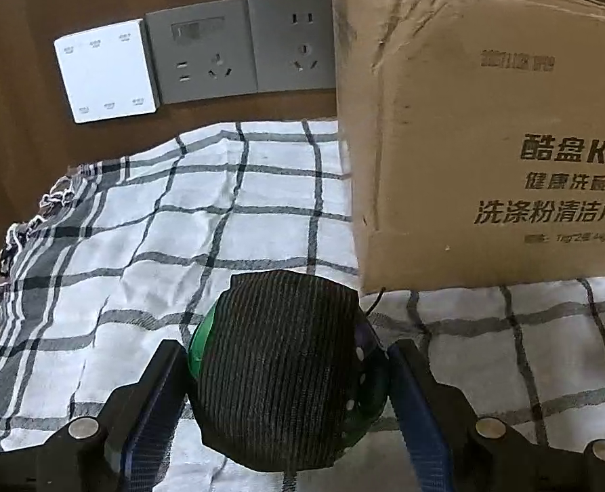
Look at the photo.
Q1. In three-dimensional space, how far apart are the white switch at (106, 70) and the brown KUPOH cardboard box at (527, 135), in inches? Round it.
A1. It's about 13 inches.

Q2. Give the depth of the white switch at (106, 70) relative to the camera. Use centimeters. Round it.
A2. That's 31 centimeters.

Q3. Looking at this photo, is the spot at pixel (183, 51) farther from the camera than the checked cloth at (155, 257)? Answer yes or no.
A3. Yes

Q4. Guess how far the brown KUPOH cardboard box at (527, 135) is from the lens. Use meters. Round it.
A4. It's roughly 0.15 meters from the lens.

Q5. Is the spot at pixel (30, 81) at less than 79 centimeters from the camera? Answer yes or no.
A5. Yes

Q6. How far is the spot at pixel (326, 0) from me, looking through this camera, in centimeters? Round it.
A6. It's roughly 28 centimeters from the lens.

